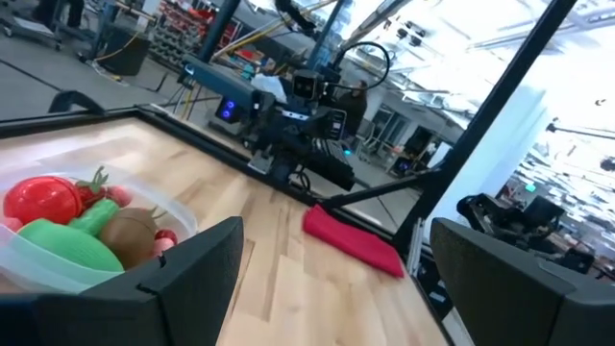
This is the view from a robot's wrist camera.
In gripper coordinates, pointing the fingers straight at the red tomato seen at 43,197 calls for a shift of 24.9 cm left and 5.7 cm down.
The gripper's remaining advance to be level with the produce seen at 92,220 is 15.9 cm.
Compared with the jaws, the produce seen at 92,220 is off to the left.
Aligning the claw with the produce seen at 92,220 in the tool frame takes 21.4 cm left and 8.2 cm down.
